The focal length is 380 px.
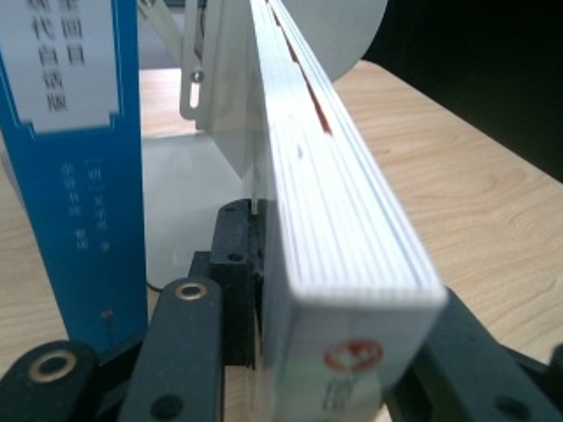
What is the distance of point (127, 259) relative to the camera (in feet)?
0.364

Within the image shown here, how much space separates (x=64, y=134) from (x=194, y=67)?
207 millimetres

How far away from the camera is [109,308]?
0.403 feet

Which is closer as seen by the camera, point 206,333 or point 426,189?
point 206,333

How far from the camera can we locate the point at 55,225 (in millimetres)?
91

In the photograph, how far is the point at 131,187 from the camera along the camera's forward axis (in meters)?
0.094

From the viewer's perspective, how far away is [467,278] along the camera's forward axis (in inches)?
9.77

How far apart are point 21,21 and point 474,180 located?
34.7 centimetres

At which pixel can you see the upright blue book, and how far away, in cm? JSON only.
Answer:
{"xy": [83, 176], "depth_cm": 8.5}

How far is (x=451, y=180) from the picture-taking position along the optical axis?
33.1 cm

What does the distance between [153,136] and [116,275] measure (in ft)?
0.630

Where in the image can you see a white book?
[347,264]

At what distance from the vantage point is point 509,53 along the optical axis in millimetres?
1018

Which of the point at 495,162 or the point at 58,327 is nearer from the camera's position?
the point at 58,327

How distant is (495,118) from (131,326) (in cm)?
115.5

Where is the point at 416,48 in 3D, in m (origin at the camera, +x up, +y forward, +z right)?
(0.555, 1.342, 0.454)

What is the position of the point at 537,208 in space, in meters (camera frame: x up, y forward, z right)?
(0.002, 0.328, 0.206)

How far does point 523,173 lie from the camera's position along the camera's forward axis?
36.7 centimetres

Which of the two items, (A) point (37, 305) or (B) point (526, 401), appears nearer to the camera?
(B) point (526, 401)
